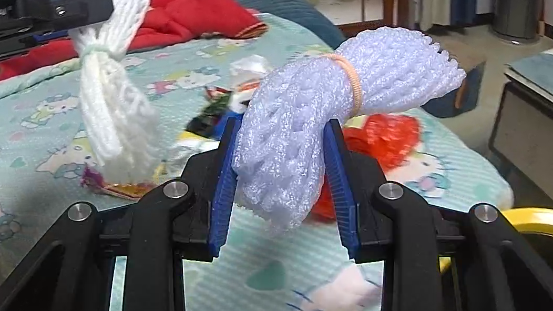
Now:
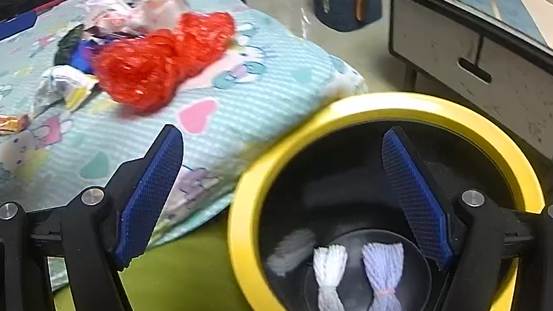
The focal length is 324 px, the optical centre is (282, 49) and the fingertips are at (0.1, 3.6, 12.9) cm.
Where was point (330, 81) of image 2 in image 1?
[499, 198]
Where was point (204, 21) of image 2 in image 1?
[392, 124]
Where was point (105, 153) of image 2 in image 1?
[281, 263]
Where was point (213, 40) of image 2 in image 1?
[399, 145]
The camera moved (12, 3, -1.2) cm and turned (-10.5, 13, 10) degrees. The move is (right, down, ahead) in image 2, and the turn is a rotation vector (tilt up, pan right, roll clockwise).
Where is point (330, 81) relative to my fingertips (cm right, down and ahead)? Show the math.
Same point in image 1: (499, 198)
Lens distortion: too large to triangulate
Estimated depth ≈ 30.7 cm
Right of the camera = (x - centre x) · depth / focal length = (330 - 282) · 30.7 / 324 = 4.5 cm
Down from the camera = (y - centre y) · depth / focal length = (81 - 49) · 30.7 / 324 = 3.0 cm
From the fingertips = (right, down, depth) - fingertips = (4.5, 3.0, 30.7) - (0.1, 3.6, 12.9) = (4.4, -0.6, 17.8) cm
Between the fingers? no
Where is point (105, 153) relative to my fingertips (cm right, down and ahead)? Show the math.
Same point in image 1: (281, 263)
Lens distortion: too large to triangulate
Estimated depth ≈ 22.6 cm
Right of the camera ≈ -14.5 cm
Down from the camera ≈ 8.5 cm
From the fingertips = (right, down, depth) - fingertips = (-14.5, 8.5, 22.6) - (0.1, 3.6, 12.9) = (-14.6, 4.9, 9.7) cm
Between the fingers? no
